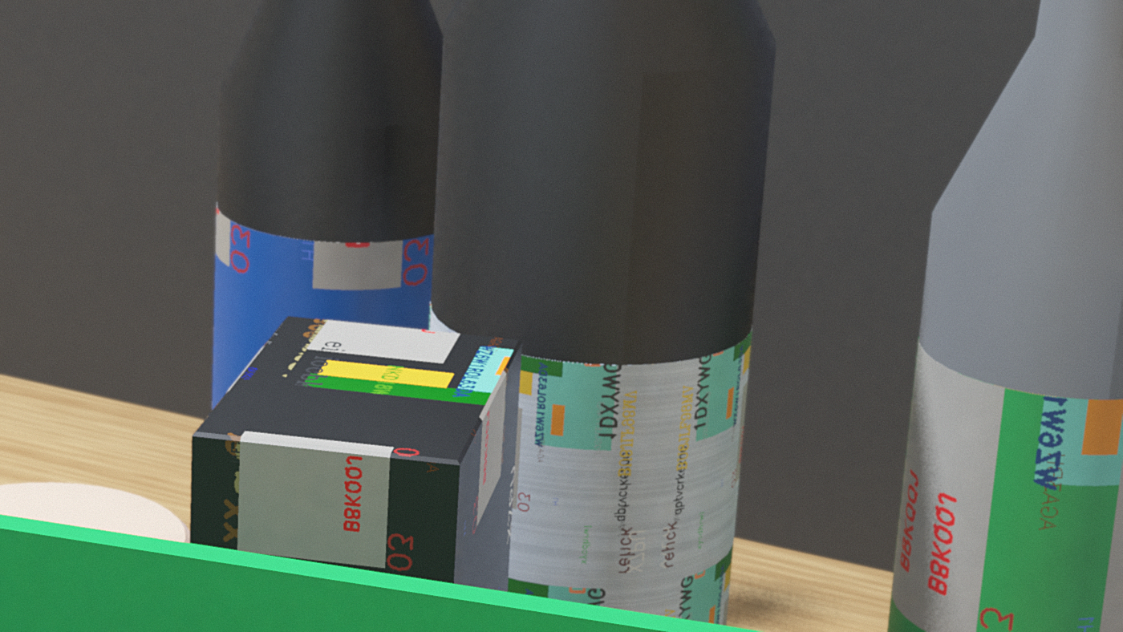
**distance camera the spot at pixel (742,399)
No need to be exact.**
It's 29 inches away.

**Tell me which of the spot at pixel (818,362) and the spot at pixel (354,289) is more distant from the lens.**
The spot at pixel (818,362) lies farther out.

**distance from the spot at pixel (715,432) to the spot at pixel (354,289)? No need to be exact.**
6 inches

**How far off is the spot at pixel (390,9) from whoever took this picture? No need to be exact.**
31 inches or so.

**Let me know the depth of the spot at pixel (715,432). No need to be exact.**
Approximately 28 inches.

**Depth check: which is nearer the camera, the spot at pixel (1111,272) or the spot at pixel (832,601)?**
The spot at pixel (1111,272) is nearer the lens.

